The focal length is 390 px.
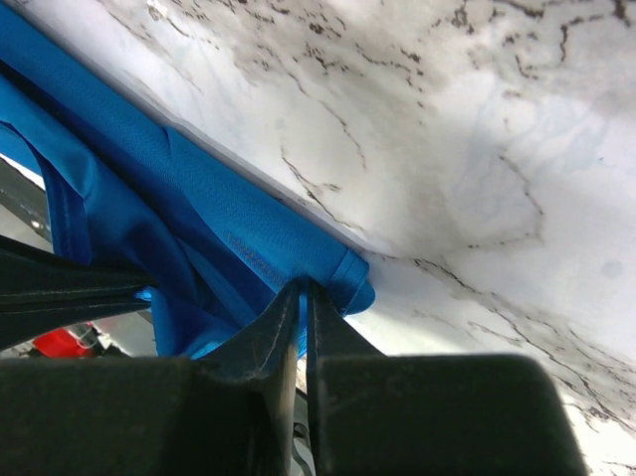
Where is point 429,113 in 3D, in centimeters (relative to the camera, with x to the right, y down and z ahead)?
(2.3, -2.6, 8.0)

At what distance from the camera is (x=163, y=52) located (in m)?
0.11

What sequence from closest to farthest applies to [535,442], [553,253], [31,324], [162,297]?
1. [535,442]
2. [553,253]
3. [31,324]
4. [162,297]

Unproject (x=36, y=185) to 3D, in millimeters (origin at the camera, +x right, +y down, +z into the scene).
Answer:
(-212, -40, 292)

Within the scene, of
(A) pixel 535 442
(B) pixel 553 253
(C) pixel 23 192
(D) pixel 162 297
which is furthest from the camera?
(C) pixel 23 192

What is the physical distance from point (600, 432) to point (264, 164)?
5.31 inches

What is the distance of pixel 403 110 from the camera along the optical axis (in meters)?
0.08

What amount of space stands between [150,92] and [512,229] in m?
0.12

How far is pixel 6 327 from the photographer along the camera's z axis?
0.11m

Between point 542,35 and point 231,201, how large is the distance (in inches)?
3.88

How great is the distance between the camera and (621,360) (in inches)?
3.81

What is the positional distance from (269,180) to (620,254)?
94mm

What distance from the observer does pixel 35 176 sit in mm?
275

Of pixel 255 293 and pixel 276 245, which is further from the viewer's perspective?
pixel 255 293

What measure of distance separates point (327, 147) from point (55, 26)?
11.0cm

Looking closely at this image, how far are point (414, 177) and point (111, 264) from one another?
129mm

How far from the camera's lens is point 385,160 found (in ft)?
0.31

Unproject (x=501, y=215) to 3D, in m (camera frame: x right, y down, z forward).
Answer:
(0.041, -0.005, 0.087)

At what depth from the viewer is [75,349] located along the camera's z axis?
0.95m

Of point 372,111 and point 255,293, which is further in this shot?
point 255,293

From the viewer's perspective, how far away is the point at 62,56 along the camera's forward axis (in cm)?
13.8

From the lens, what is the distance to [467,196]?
0.292ft

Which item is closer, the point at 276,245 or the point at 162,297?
the point at 276,245
